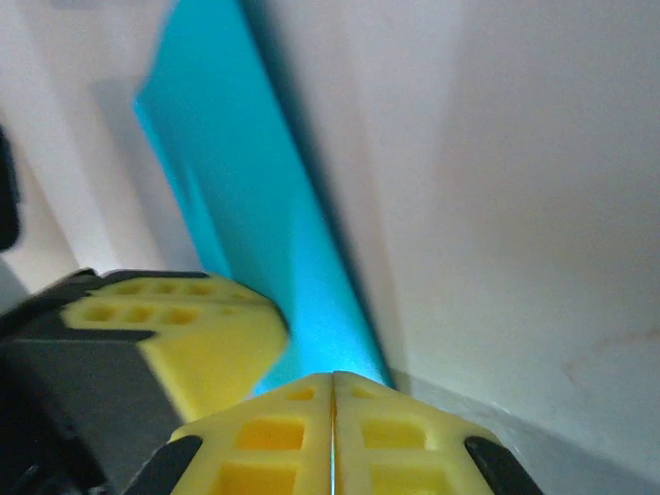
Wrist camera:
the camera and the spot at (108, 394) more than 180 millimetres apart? Nope.
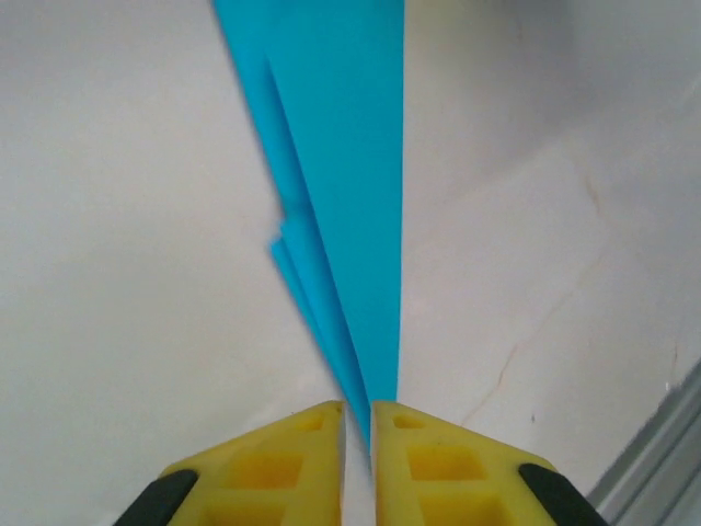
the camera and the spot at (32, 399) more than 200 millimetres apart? Nope.
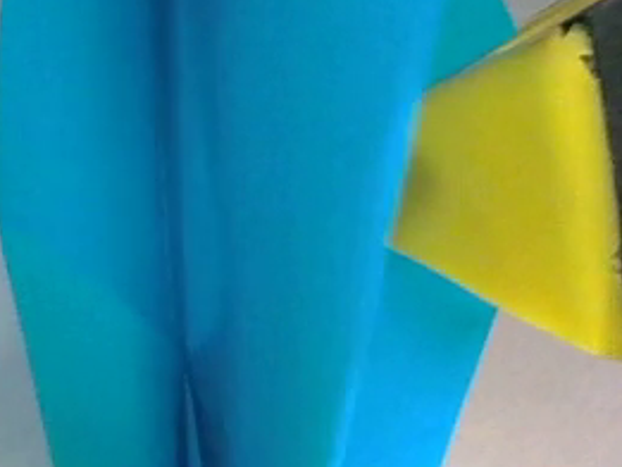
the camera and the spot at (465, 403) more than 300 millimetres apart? Nope.
